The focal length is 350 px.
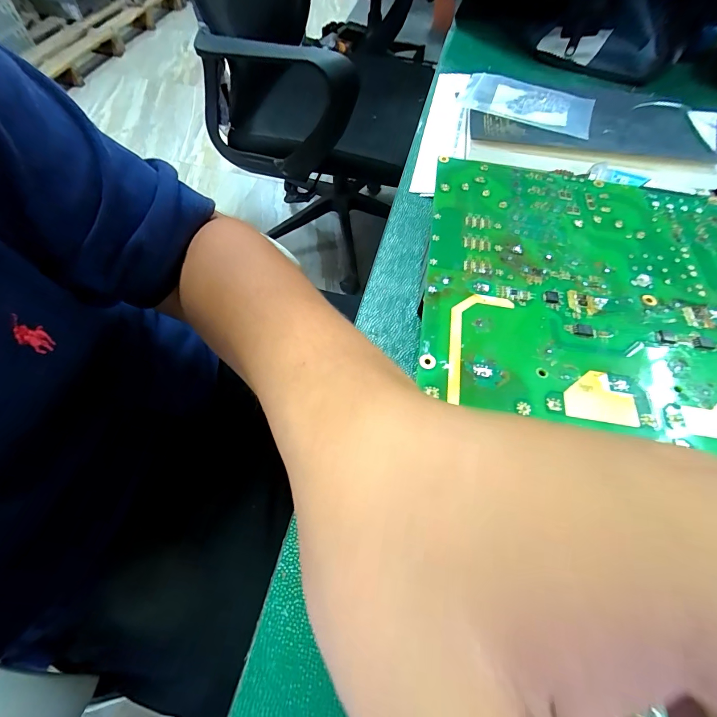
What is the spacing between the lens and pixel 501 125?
1.047 ft

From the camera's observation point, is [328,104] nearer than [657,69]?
No

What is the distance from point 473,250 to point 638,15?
1.326 feet

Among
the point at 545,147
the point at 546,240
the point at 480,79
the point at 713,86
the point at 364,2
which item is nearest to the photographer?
the point at 546,240

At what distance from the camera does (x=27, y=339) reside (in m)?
0.19

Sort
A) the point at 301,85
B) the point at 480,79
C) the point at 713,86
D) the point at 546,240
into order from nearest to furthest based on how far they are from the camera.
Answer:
1. the point at 546,240
2. the point at 480,79
3. the point at 713,86
4. the point at 301,85

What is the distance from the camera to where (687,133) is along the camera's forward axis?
314 mm

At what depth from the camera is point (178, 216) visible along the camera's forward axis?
22.4cm

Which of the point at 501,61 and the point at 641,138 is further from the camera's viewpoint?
the point at 501,61

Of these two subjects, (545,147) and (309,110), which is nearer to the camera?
(545,147)

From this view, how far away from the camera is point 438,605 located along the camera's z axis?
2.05 inches

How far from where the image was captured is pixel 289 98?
0.85m

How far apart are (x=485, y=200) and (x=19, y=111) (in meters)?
0.25

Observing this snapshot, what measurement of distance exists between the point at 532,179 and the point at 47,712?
544 millimetres

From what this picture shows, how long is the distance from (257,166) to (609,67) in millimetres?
770

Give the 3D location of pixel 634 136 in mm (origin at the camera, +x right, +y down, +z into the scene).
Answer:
(254, -205, 324)

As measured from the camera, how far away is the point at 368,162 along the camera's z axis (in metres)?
0.83

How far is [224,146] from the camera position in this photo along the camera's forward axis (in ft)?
2.95

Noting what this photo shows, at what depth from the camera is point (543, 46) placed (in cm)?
42.1

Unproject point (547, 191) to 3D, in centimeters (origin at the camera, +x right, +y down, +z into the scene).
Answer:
(12.7, -11.2, 23.6)

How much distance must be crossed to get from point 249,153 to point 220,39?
0.22 metres

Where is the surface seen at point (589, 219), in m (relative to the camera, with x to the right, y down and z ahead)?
(0.147, -0.089, 0.224)

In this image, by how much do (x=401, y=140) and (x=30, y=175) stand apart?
2.798 ft
